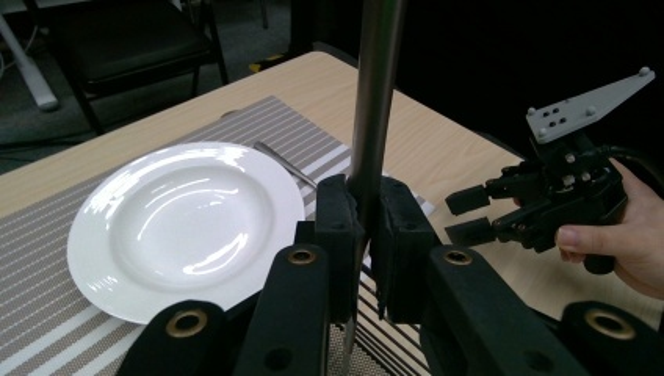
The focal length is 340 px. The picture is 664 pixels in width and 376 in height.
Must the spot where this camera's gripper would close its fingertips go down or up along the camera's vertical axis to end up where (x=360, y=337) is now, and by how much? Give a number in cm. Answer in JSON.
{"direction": "down", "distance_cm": 12.3}

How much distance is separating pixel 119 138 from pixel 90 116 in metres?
0.710

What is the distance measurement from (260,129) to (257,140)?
0.023 m

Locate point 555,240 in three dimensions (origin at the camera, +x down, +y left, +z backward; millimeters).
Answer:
(44, -187, -282)

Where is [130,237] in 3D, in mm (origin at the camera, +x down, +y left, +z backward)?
(47, 194, -325)

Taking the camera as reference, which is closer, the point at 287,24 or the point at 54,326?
the point at 54,326

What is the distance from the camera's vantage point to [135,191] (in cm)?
34.6

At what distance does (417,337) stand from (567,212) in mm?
162

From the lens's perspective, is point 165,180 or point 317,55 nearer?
point 165,180

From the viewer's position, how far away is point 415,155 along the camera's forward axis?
1.530 ft

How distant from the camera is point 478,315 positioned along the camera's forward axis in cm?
5.6

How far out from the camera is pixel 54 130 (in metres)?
1.329

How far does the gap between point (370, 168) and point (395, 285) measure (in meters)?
0.030

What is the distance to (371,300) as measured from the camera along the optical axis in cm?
32.1

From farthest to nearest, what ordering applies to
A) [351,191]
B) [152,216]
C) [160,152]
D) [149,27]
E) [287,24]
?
1. [287,24]
2. [149,27]
3. [160,152]
4. [152,216]
5. [351,191]

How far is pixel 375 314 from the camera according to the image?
0.313 m

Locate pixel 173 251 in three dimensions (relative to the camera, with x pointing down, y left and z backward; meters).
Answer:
(0.061, 0.154, -0.327)

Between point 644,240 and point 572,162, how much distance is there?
3.04 inches

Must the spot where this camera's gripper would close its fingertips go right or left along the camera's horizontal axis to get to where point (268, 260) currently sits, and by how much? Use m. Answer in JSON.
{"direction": "left", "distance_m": 0.067}

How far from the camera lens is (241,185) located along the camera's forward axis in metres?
0.379

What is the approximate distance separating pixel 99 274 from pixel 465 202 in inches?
13.63

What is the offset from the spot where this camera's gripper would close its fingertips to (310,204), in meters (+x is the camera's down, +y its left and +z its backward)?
(0.011, 0.034, -0.277)

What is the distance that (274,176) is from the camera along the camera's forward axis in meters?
0.372

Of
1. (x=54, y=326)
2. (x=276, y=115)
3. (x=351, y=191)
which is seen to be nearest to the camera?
(x=351, y=191)

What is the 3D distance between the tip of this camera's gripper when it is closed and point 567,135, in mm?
231

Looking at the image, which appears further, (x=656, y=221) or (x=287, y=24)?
(x=287, y=24)

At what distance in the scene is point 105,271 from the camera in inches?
11.18
